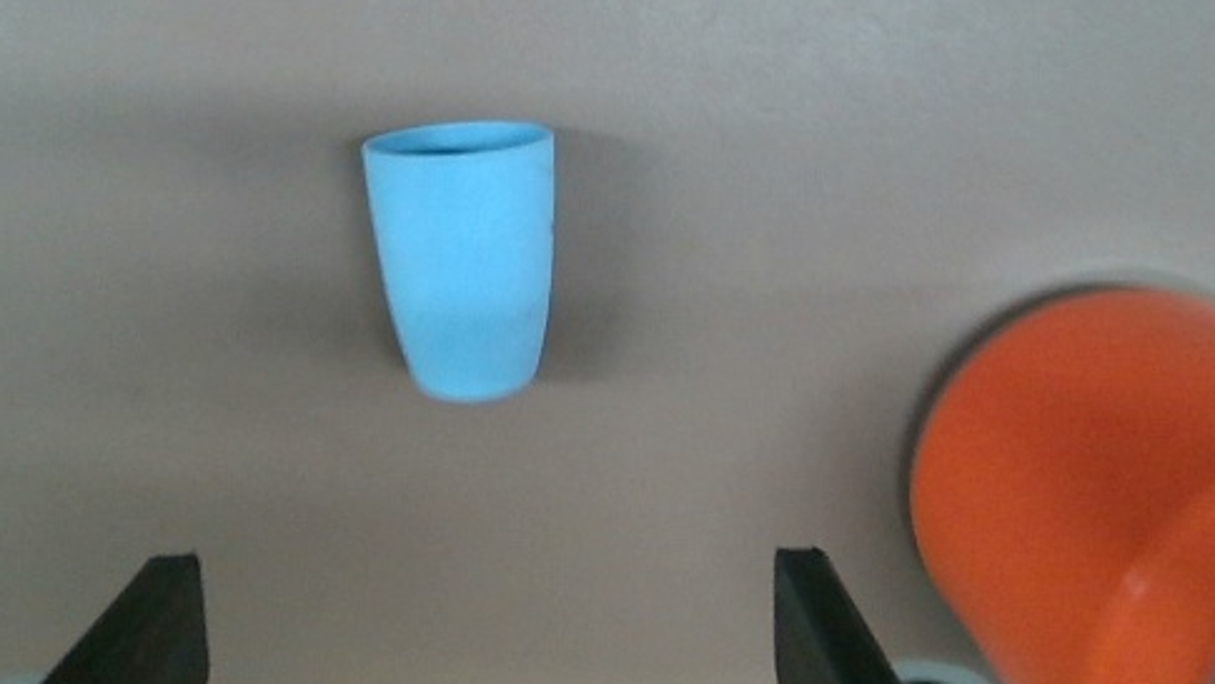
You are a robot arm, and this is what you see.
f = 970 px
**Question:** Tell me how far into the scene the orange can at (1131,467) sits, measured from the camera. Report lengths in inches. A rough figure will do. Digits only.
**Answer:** 12

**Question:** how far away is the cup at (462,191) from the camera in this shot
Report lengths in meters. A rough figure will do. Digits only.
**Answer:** 0.37

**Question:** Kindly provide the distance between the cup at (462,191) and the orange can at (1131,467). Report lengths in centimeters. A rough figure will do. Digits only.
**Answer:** 24

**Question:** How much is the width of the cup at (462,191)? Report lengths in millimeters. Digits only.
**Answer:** 69

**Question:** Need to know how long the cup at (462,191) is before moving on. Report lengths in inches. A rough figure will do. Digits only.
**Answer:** 5

